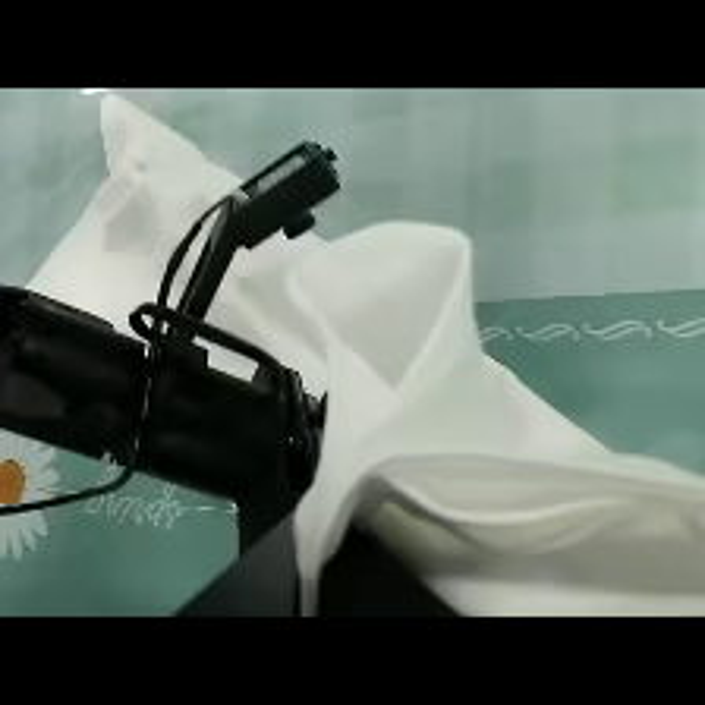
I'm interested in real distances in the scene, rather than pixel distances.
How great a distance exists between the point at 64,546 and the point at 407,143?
398 mm

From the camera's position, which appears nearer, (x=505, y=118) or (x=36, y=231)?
(x=505, y=118)

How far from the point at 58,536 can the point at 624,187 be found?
0.47 metres

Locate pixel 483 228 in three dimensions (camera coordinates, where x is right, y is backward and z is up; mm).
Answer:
(100, -409, 93)

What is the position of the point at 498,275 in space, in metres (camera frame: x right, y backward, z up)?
(0.107, -0.402, 0.065)

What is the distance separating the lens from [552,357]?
0.38 m

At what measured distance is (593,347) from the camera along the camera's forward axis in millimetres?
374

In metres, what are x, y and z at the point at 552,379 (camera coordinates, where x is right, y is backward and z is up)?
(0.131, -0.384, 0.007)

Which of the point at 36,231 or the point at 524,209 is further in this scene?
the point at 36,231

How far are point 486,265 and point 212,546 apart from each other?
10.25 inches

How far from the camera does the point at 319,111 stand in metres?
0.47

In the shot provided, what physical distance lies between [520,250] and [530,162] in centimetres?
4.9

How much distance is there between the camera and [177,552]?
0.52 meters

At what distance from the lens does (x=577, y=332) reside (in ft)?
1.24

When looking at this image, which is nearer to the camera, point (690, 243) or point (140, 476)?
point (690, 243)

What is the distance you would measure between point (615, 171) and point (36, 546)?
1.641 feet

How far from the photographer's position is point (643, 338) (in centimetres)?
36.2

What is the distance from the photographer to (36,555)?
591mm

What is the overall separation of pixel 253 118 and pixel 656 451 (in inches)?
13.27

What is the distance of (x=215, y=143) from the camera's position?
520 mm

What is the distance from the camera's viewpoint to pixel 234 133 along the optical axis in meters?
0.51
